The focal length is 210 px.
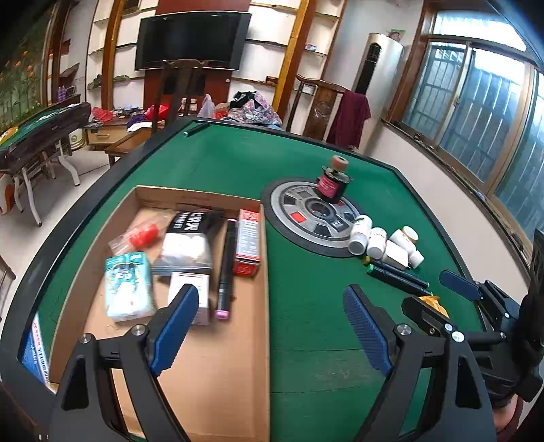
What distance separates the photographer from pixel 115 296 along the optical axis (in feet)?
0.528

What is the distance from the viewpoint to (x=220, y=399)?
0.140 meters

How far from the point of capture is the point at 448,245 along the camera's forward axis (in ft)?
1.405

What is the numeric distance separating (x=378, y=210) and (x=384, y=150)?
1.714 m

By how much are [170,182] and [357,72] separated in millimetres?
2147

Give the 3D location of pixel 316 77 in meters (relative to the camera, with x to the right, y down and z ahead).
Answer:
(0.463, -1.578, 1.715)

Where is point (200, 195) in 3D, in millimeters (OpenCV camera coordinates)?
(-102, -49, 287)

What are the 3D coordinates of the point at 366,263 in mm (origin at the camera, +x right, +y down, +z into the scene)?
(153, 56, 310)

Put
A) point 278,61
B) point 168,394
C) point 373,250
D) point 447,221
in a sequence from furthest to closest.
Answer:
1. point 278,61
2. point 447,221
3. point 373,250
4. point 168,394

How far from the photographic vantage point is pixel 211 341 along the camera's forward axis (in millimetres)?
181

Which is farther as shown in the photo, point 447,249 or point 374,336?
point 447,249

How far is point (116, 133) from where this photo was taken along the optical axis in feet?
5.405

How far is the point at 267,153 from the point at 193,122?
331 mm

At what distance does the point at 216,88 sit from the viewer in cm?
182.1

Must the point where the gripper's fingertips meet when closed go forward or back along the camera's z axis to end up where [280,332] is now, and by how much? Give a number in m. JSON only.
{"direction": "forward", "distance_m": 0.079}

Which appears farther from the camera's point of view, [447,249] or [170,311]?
[447,249]

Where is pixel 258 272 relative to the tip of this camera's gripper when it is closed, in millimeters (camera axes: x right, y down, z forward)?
(-14, 15, 105)

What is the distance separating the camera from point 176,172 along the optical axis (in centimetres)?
38.4

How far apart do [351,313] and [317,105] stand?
1398mm

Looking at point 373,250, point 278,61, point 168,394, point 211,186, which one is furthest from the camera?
point 278,61

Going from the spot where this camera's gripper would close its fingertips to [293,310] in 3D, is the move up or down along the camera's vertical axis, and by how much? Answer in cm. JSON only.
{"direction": "down", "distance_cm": 6.1}

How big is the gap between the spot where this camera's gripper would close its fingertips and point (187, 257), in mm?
108

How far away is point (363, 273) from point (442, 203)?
1291 millimetres

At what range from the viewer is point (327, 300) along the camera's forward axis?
0.831ft

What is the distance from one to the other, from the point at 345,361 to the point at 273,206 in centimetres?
27.1

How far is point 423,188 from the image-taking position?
4.127ft
